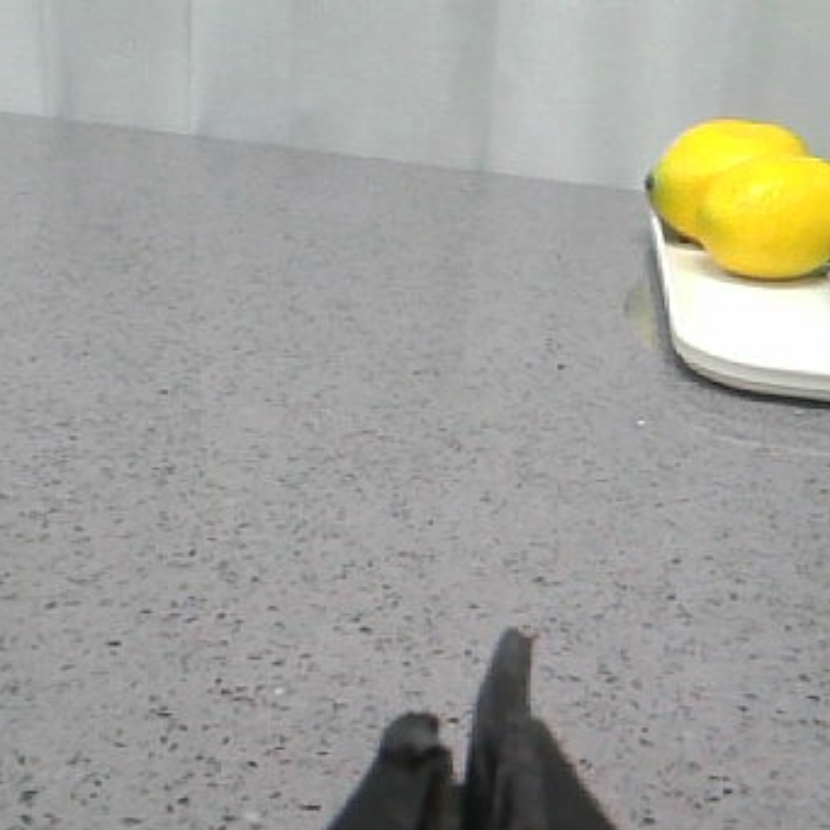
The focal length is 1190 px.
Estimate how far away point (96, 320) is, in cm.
43.7
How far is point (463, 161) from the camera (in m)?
0.748
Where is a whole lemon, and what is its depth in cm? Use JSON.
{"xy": [775, 217], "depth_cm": 54.2}
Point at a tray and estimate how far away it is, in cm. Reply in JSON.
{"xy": [811, 339], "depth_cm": 49.7}
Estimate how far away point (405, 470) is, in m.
0.349
